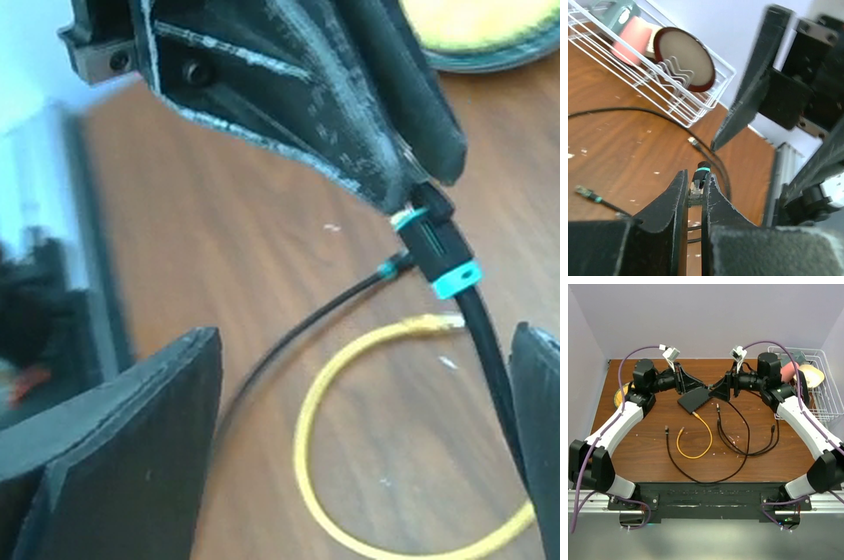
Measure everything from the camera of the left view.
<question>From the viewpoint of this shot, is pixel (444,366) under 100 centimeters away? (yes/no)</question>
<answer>yes</answer>
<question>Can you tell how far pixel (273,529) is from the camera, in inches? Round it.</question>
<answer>18 inches</answer>
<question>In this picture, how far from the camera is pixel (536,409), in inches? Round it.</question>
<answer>5 inches</answer>
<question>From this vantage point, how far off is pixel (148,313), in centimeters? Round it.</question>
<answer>60 centimeters</answer>
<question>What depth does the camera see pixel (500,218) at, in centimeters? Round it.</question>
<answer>48 centimeters</answer>
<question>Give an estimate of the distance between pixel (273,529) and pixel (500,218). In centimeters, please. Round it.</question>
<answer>27 centimeters</answer>
